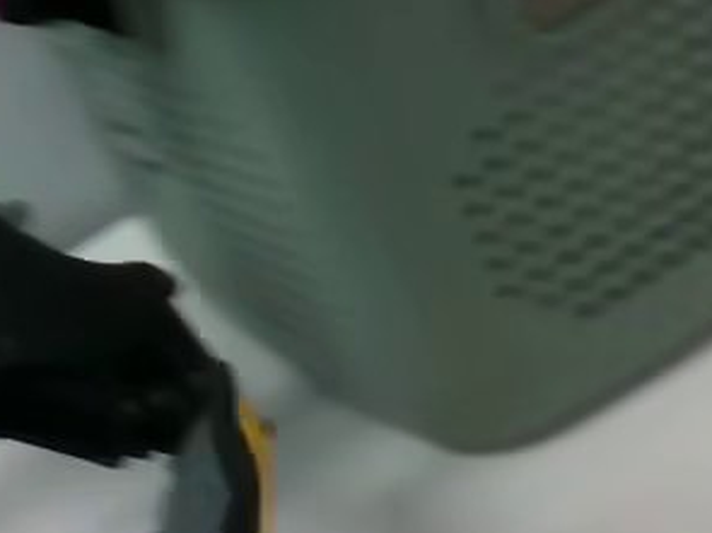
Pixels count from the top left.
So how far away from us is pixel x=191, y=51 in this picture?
~43.7 cm
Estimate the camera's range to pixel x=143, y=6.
~44.0 cm
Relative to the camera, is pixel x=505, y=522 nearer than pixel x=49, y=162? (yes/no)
yes
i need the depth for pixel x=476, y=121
~41.8 cm
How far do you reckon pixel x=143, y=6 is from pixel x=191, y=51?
~2.1 cm
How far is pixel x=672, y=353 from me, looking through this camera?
~48.1 cm
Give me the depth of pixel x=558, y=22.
~41.8 cm
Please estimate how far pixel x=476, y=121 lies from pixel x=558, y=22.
~3.6 cm
